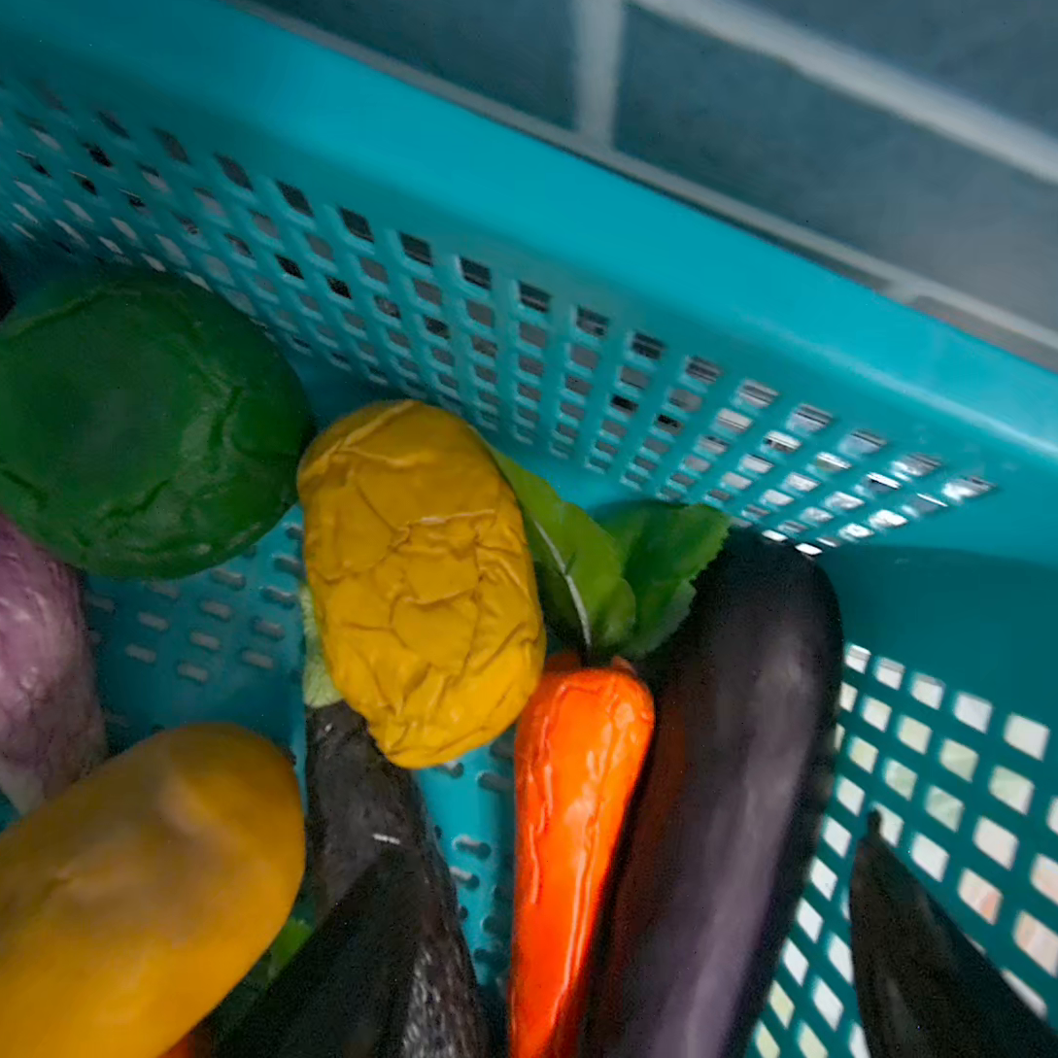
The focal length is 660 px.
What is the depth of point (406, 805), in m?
0.169
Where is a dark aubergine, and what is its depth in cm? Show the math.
Pixel: (739, 768)
Endpoints: (642, 789), (818, 823)
Apparent size = √((818 - 642)² + (823 - 789)²) = 179 px
Real size ≈ 4.4 cm
Depth = focal length · real size / apparent size = 660 · 4.4 / 179 = 16.2 cm
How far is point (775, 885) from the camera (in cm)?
16.0
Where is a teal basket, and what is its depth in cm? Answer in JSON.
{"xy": [1057, 562], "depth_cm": 13.0}
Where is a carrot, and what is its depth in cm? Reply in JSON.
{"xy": [584, 728], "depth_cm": 16.4}
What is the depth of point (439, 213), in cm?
9.8
